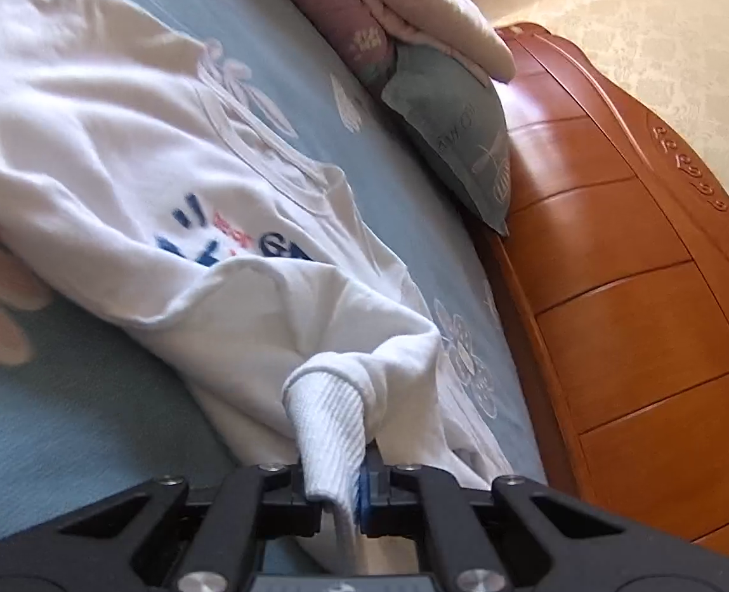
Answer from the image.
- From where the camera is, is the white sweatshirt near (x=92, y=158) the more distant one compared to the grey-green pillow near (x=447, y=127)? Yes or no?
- no
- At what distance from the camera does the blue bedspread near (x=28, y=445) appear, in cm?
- 10.3 centimeters or so.
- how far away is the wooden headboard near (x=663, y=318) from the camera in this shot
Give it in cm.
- It's roughly 80.0 centimeters from the lens.
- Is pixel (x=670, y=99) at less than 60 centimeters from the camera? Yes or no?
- no
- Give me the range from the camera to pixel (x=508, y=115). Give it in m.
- 1.216 meters.
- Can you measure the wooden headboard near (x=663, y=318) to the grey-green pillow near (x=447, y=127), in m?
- approx 0.557 meters
